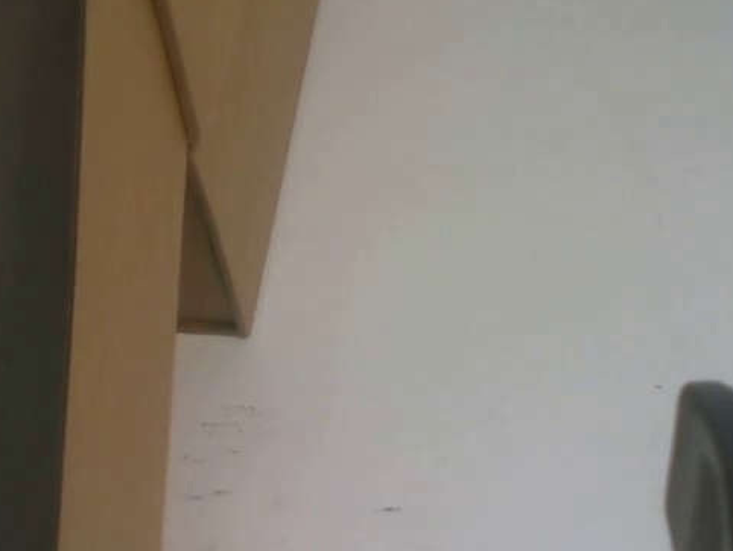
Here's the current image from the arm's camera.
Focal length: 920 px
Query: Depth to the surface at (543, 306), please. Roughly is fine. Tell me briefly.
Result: Estimated at 0.48 m.
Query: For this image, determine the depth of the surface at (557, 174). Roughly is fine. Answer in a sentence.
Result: Its depth is about 0.54 m.
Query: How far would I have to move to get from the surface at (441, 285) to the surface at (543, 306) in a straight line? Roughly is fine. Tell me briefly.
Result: 0.06 m or so.
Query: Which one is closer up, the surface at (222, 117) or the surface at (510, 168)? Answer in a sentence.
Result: The surface at (222, 117) is the nearer one.
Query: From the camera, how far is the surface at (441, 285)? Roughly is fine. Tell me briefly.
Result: Somewhere near 0.50 m.
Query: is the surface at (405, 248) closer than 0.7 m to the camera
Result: yes
